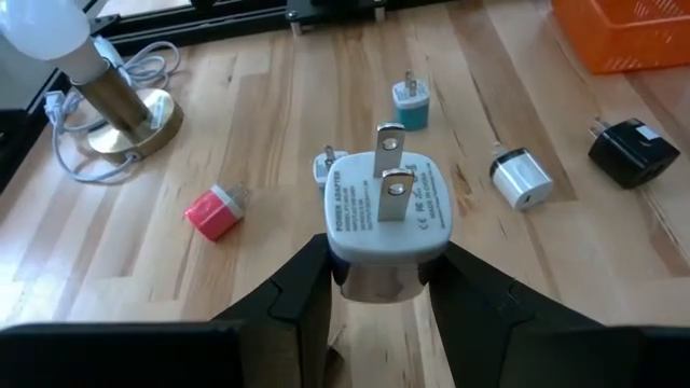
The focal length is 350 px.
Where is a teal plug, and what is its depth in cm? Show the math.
Location: (410, 102)
Opposite edges: (410, 75), (410, 130)
Apparent size = 130 - 75 = 55 px
Real size: about 4.8 cm
Distance from the camera = focal length * real size / apparent size = 350 * 4.8 / 55 = 30.5 cm
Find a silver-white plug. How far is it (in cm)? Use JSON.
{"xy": [521, 177], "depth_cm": 24.5}
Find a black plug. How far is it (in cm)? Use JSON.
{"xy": [632, 151], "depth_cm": 24.0}
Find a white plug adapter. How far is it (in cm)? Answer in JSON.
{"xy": [385, 205], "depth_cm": 7.4}
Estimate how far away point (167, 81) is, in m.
0.435
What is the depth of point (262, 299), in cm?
6.6
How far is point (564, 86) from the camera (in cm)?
32.8
